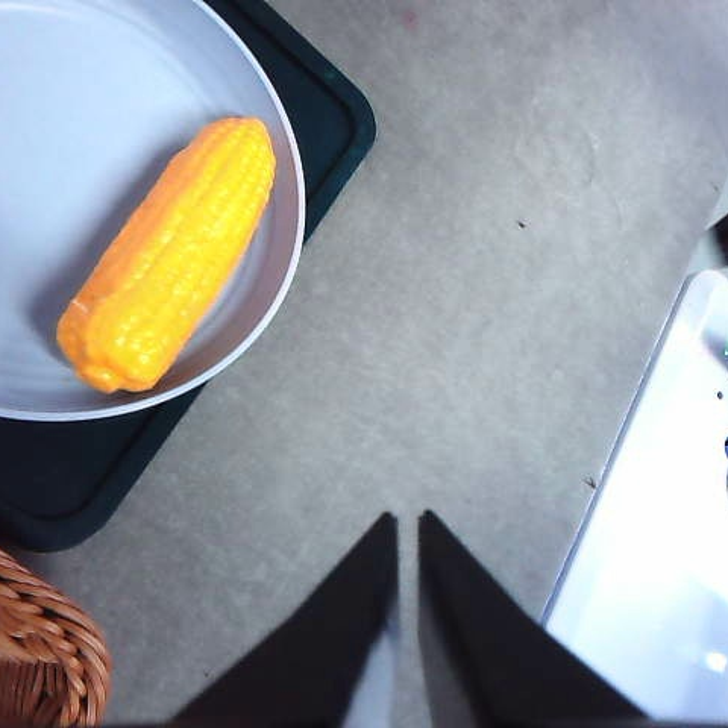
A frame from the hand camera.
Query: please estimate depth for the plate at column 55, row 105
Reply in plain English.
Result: About 11.8 inches from the camera.
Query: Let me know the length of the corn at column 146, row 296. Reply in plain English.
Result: I'd guess 5.4 inches.
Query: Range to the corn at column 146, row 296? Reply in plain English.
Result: 10.4 inches from the camera.
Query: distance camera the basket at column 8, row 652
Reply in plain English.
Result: Depth: 9.2 inches.
